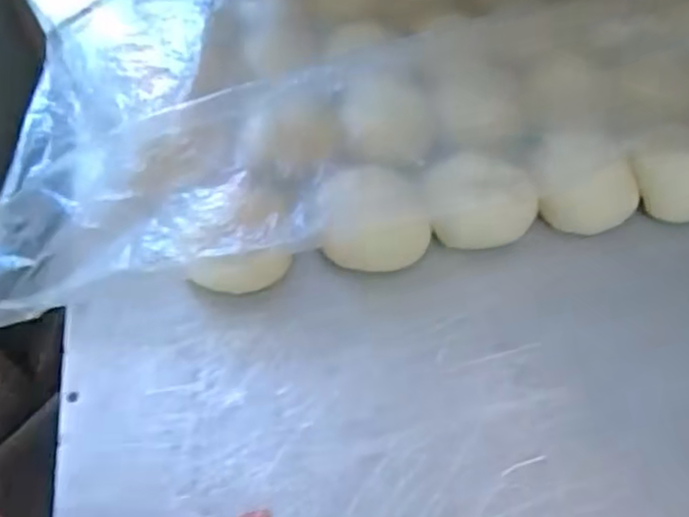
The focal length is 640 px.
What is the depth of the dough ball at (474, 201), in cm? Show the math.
Endpoints: (426, 201), (538, 201)
Real size ≈ 9.3 cm
Size in pixels = 538 - 426 = 112 px
Depth = focal length × real size / size in pixels = 640 × 9.3 / 112 = 53.1 cm
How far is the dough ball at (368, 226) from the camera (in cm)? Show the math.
Endpoints: (320, 230), (431, 230)
Real size ≈ 9.1 cm
Size in pixels = 431 - 320 = 111 px
Depth = focal length × real size / size in pixels = 640 × 9.1 / 111 = 52.5 cm
